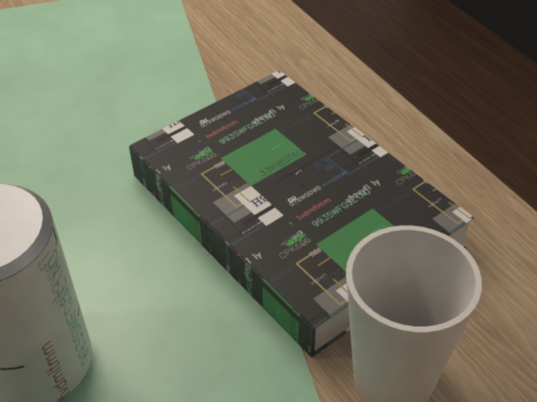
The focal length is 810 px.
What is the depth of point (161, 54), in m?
0.684
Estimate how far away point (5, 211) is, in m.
0.394
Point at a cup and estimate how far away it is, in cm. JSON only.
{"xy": [408, 295], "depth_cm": 45.3}
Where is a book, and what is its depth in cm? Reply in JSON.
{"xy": [286, 198], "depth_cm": 52.5}
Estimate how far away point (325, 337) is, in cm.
47.7
